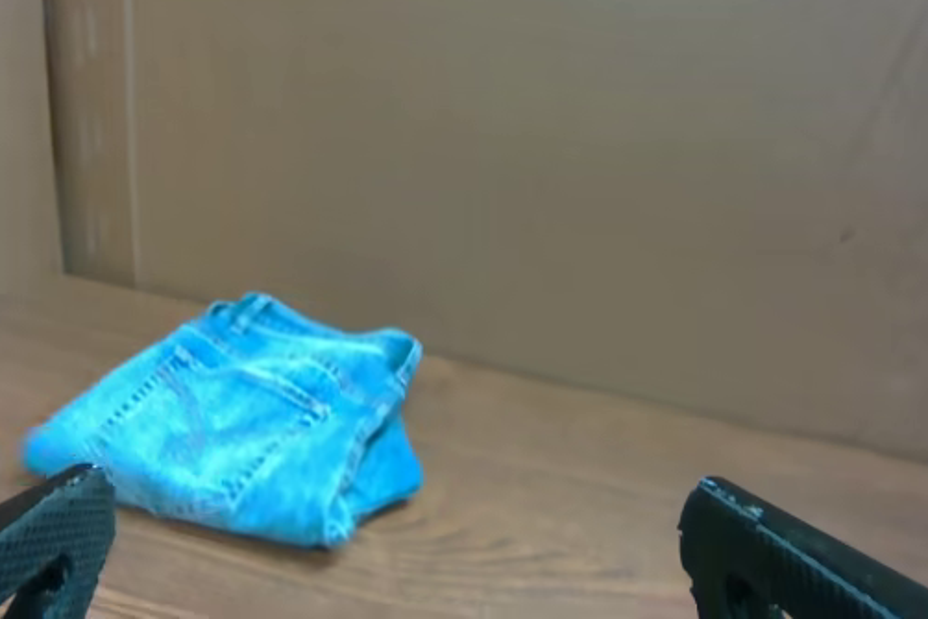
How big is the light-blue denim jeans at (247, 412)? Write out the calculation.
Real span ≈ 23.7 cm
Opposite edges: (101, 380), (413, 450)
Span in the image = √((413 - 101)² + (450 - 380)²) = 320 px
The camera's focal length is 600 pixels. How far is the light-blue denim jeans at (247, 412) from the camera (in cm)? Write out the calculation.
Distance from the camera = focal length · real span / span in the image = 600 · 23.7 / 320 = 44.4 cm
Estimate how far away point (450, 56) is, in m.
0.541
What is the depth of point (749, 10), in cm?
47.3
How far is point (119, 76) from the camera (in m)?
0.628
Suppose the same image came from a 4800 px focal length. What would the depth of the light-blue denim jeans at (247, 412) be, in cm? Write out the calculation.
Distance from the camera = focal length · real span / span in the image = 4800 · 23.7 / 320 = 355.5 cm
